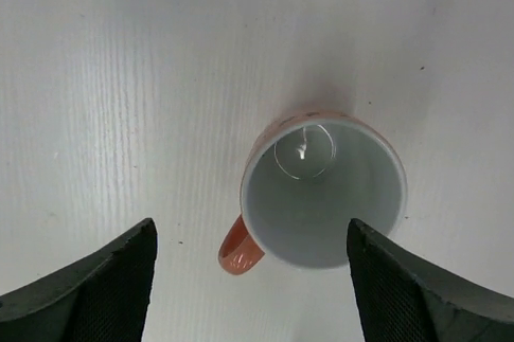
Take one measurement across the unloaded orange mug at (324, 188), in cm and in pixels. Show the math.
True size ≈ 8.3 cm
Edges: (239, 195), (406, 182)
Apparent size = sqrt((406 - 239)^2 + (195 - 182)^2) = 168 px
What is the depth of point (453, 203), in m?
0.314
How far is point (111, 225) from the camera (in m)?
0.322
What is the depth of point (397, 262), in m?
0.100
